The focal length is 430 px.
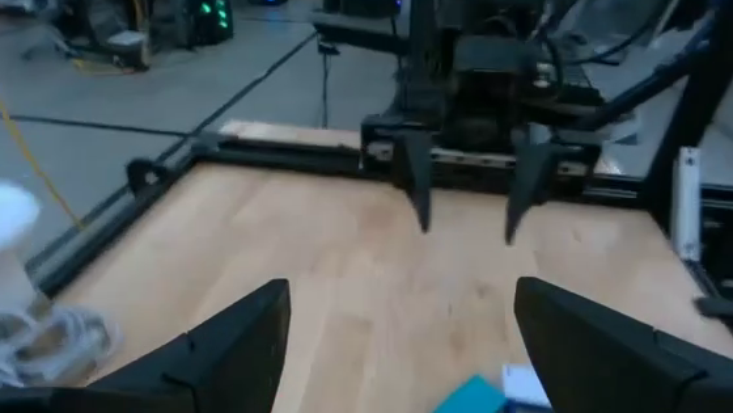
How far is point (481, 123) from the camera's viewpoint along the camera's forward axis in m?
0.334

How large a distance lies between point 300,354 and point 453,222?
0.293 m

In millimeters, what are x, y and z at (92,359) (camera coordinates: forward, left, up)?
(380, 252, -141)

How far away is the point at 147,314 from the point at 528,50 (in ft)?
1.434

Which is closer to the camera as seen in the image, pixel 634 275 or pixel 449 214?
pixel 634 275

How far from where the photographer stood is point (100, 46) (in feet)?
13.370

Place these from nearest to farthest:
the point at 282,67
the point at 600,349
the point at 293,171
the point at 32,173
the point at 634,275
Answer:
the point at 600,349 < the point at 634,275 < the point at 293,171 < the point at 32,173 < the point at 282,67

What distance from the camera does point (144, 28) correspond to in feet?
14.358

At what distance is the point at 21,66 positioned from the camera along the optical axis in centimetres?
397.5

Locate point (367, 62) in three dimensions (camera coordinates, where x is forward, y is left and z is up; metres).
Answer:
(4.133, -0.005, 1.389)

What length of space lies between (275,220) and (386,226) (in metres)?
0.154

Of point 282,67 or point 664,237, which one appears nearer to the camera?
point 664,237

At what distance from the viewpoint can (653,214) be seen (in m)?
0.626

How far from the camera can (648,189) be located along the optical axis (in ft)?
2.043

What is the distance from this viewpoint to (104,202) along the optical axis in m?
2.213

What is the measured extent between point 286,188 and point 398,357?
0.343 m

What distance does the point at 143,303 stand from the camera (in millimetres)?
453

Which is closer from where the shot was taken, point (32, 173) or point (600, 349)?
point (600, 349)

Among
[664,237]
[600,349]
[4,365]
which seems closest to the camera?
[600,349]

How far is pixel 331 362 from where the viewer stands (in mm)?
400

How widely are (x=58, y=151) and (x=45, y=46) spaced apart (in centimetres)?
273.0

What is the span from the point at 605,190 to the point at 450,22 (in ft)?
1.356

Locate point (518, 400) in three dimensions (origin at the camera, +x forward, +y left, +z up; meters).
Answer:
(0.354, -0.129, -0.164)
